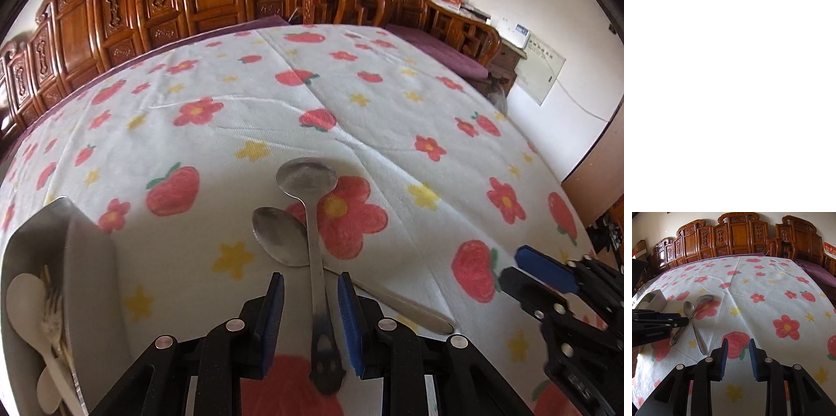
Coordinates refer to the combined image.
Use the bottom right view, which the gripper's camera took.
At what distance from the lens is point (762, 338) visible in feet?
0.490

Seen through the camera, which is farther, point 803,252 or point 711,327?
point 803,252

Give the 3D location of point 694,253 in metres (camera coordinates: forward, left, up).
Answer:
(1.103, 0.579, 0.866)

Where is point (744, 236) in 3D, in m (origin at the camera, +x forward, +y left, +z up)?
(0.890, -0.115, 0.941)

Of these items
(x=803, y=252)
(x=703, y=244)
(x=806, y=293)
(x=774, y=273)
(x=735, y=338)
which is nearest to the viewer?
(x=735, y=338)

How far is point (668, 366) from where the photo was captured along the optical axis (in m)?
0.128

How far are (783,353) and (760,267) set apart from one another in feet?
1.143

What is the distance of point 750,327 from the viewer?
0.168 metres

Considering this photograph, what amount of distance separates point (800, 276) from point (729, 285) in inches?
11.12

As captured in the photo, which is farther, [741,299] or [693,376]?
[741,299]

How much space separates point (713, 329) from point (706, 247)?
1305 mm

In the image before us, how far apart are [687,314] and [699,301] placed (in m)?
0.046

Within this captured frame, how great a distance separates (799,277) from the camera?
28.7 cm

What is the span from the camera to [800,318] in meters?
0.165

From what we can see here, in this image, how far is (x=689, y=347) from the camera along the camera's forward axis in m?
0.153

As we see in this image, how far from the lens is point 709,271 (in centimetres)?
39.6

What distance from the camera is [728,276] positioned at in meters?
0.324

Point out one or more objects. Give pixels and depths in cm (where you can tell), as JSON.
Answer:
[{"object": "oval spoon", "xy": [688, 307], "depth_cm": 21.3}, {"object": "purple-cushioned bench", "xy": [822, 274]}, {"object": "round-bowled spoon", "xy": [705, 298], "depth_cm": 23.8}, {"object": "metal tray", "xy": [659, 300], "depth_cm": 23.1}]
